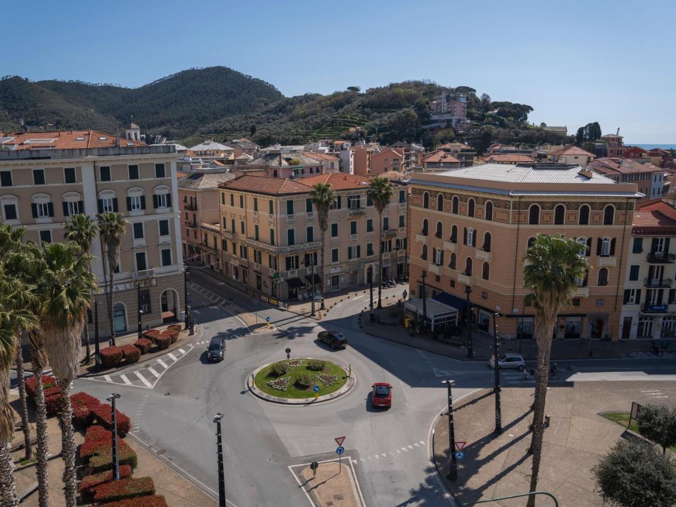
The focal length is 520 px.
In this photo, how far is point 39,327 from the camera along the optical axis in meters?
20.7

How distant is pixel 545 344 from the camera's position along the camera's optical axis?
92.1 feet

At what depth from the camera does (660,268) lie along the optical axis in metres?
49.6

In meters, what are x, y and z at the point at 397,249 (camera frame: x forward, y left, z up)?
(73.51, -8.31, 0.58)

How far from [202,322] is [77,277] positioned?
114 feet

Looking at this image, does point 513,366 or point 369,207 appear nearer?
point 513,366

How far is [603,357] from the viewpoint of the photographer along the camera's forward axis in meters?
47.0

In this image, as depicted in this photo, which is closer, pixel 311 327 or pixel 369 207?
pixel 311 327

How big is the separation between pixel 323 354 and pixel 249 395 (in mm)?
9732

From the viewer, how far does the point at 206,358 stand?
4661 centimetres

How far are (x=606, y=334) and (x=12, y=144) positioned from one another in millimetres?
60859

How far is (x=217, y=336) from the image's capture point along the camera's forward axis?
52.3 m

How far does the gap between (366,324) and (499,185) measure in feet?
63.9

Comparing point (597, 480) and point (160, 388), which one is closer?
point (597, 480)

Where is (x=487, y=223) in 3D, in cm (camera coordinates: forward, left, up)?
(5070, -1436, 286)

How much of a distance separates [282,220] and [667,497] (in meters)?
46.1

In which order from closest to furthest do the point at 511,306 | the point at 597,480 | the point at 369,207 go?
the point at 597,480 < the point at 511,306 < the point at 369,207

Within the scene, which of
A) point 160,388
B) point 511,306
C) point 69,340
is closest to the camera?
point 69,340

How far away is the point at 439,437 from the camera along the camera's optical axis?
111ft

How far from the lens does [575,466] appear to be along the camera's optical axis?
30.7 meters

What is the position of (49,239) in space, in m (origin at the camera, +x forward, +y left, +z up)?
(48.90, 27.14, 1.29)

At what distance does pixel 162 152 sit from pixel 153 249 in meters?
9.89

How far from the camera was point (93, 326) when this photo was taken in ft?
166
